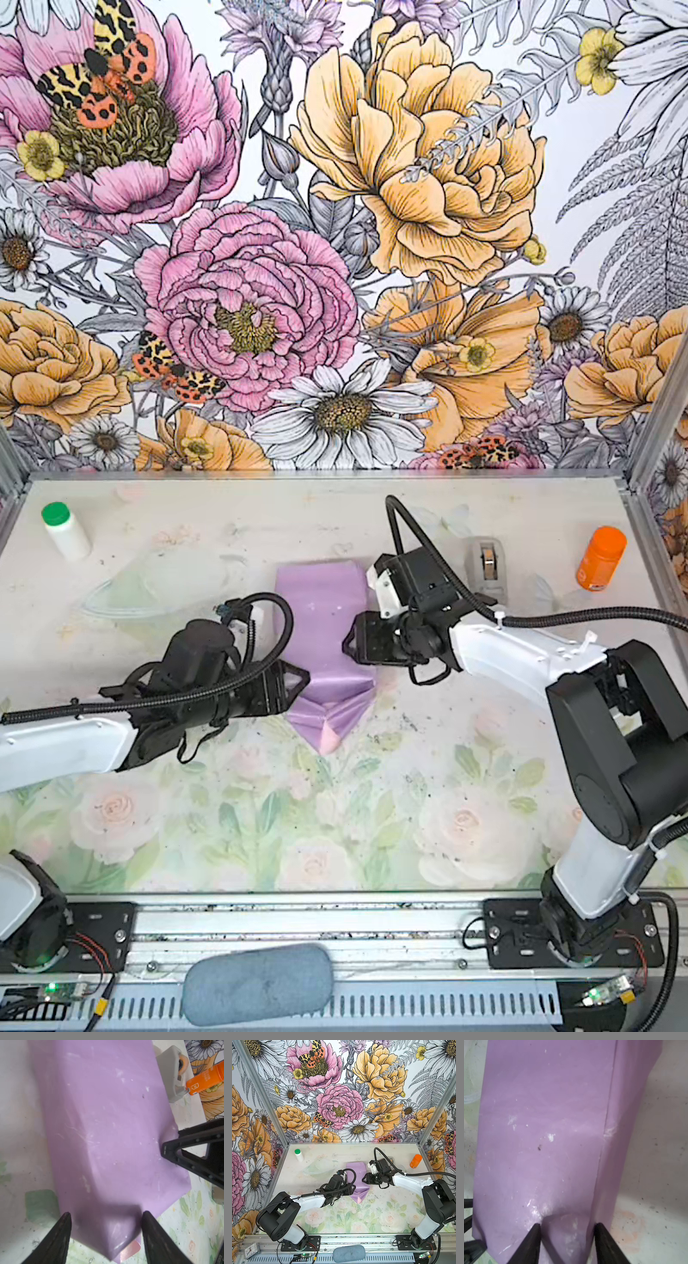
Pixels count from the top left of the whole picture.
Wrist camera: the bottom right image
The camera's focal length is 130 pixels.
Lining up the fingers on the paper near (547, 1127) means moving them 0.5 inches to the left and 2.6 inches up.
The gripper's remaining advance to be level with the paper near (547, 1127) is 1.1 inches.
